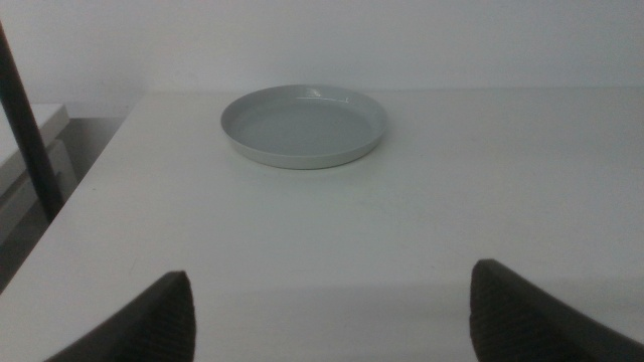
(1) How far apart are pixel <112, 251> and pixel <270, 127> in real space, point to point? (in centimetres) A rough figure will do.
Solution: Around 23 centimetres, point to point.
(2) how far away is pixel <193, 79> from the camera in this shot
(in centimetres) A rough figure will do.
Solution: 59 centimetres, roughly.
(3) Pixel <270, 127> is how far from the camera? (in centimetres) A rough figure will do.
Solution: Around 52 centimetres.
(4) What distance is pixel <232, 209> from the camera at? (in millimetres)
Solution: Roughly 389 millimetres from the viewpoint.
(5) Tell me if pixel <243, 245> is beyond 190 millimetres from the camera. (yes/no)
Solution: yes
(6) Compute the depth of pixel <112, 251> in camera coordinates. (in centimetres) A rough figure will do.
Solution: 34 centimetres or so.
